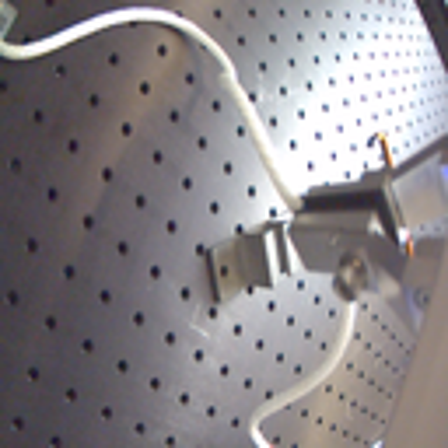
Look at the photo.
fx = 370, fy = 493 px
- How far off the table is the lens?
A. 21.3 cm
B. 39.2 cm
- A. 21.3 cm
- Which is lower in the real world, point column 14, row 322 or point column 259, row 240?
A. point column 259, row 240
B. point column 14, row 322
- B. point column 14, row 322
